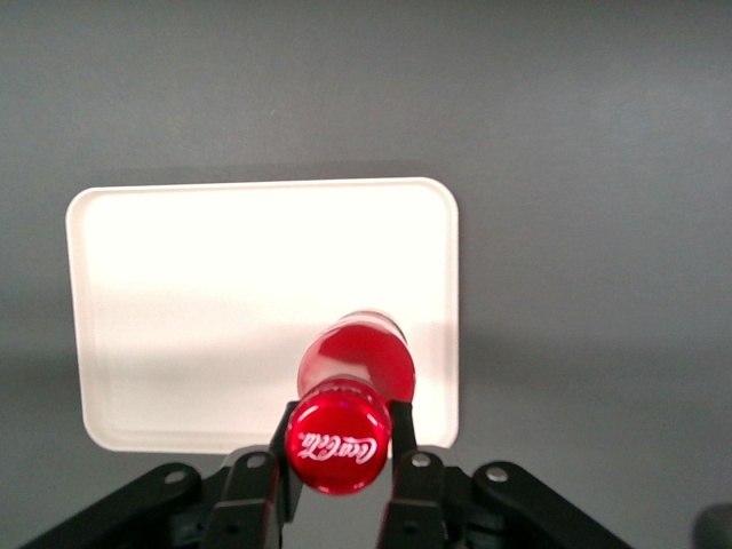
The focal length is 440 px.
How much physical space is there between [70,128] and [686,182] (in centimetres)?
59.4

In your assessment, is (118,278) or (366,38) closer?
(366,38)

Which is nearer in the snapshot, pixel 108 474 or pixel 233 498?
pixel 233 498

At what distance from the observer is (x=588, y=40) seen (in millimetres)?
395

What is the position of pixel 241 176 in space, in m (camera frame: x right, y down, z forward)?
(-0.126, -0.096, 0.429)

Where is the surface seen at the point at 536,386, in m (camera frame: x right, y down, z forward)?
(0.162, 0.109, 0.429)

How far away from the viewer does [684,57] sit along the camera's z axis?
15.40 inches

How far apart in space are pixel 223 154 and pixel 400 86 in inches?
7.17

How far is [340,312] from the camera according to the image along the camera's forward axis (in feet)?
1.420

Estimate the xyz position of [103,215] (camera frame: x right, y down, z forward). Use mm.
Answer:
(-269, -60, 440)

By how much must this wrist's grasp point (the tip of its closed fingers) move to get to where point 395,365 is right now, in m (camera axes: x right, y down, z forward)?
(0.020, -0.015, 0.033)

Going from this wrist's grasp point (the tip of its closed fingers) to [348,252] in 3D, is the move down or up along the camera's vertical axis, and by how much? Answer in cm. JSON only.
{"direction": "up", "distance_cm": 7.5}

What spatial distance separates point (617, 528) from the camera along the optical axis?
43.7 centimetres

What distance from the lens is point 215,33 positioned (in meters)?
0.417

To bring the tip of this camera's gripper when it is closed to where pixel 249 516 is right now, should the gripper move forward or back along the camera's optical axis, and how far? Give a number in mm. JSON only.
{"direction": "back", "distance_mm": 67}

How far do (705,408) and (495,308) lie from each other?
224mm

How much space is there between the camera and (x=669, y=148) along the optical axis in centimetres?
39.9

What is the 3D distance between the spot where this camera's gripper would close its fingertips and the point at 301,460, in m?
0.037

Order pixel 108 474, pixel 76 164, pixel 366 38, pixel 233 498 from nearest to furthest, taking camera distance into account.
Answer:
pixel 233 498 < pixel 366 38 < pixel 76 164 < pixel 108 474

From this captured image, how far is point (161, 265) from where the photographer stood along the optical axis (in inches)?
17.37

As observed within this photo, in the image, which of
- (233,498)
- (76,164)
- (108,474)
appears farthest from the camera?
(108,474)

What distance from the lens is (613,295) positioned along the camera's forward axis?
0.416m

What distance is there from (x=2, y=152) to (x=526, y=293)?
21.28 inches

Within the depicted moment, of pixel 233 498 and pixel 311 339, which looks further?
pixel 311 339

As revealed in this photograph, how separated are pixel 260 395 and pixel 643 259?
395 mm

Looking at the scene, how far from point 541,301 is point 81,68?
0.503m

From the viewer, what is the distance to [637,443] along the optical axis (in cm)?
42.8
